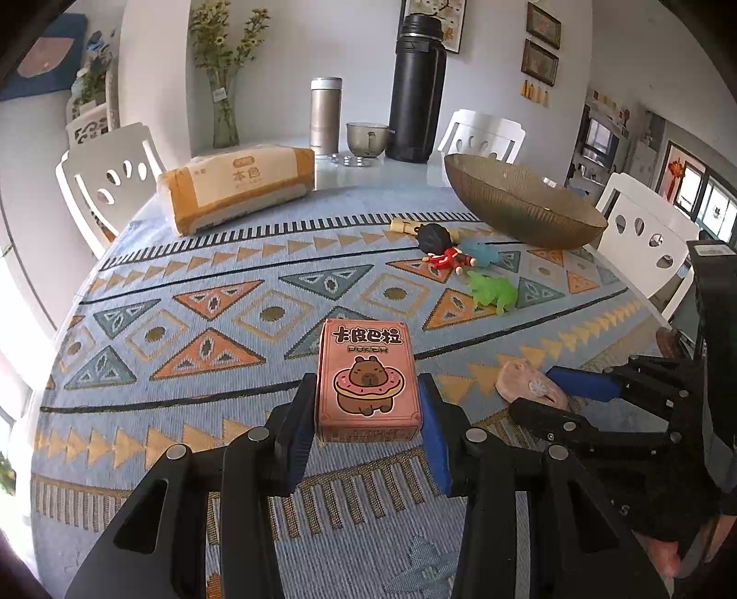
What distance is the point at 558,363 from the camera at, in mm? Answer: About 187 mm.
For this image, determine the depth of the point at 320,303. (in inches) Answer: About 8.6 in.
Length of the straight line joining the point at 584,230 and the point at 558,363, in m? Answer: About 0.184 m.
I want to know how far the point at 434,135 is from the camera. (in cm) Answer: About 56.3 cm.
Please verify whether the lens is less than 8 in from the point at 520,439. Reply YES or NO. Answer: YES.
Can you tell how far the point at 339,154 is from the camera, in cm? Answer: About 60.8 cm.
